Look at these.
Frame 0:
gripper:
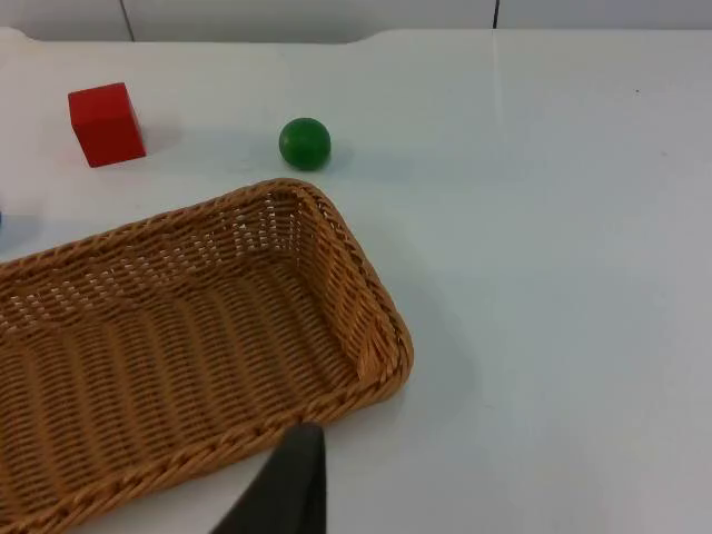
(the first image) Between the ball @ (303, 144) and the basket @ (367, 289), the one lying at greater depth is the ball.
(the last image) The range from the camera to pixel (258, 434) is 14.6 inches.
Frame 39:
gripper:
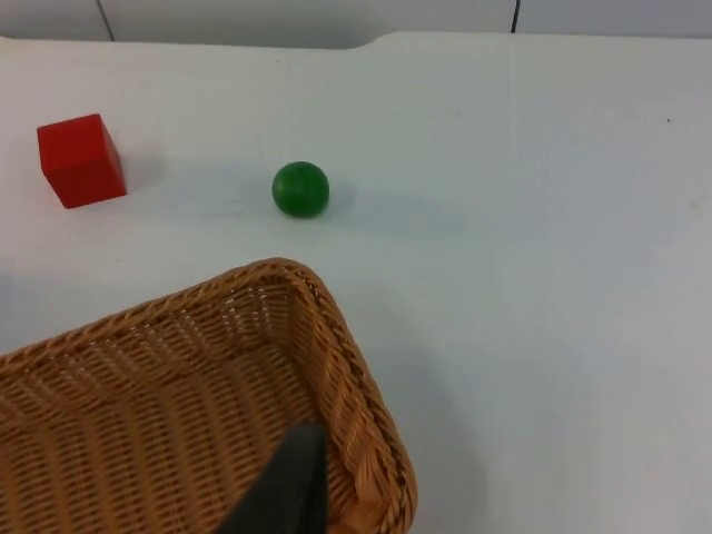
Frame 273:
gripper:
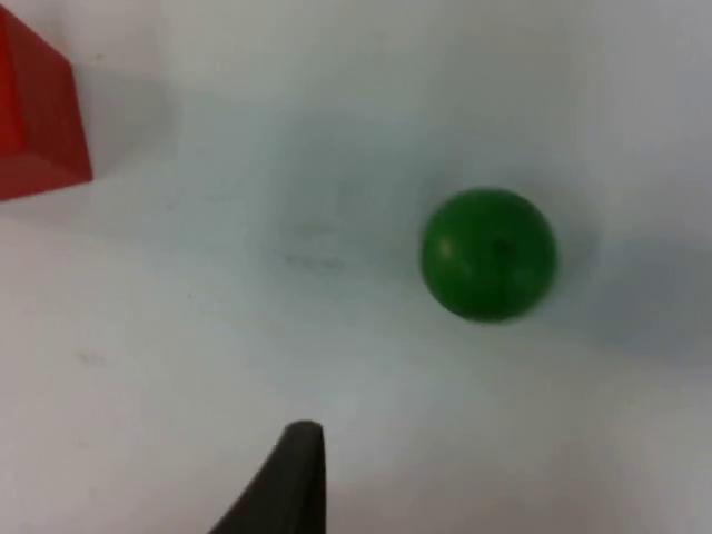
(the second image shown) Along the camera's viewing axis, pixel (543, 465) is 17.0 inches out.
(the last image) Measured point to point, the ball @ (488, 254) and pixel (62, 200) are 6.4 inches apart.
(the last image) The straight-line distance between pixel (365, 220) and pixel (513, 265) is 2.5 inches.
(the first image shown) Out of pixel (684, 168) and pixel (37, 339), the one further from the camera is pixel (684, 168).
